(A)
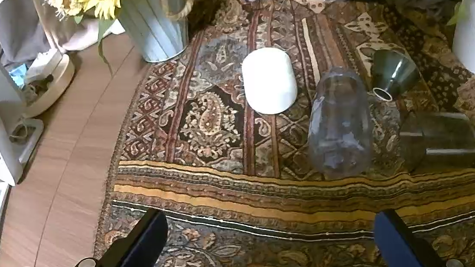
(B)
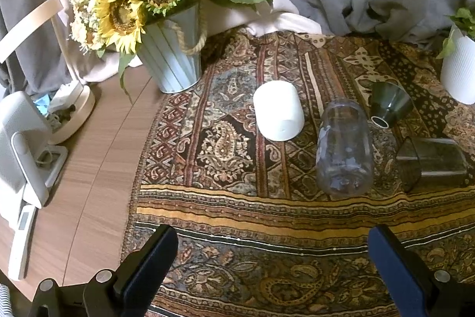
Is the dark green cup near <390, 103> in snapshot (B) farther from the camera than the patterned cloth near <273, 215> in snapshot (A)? yes
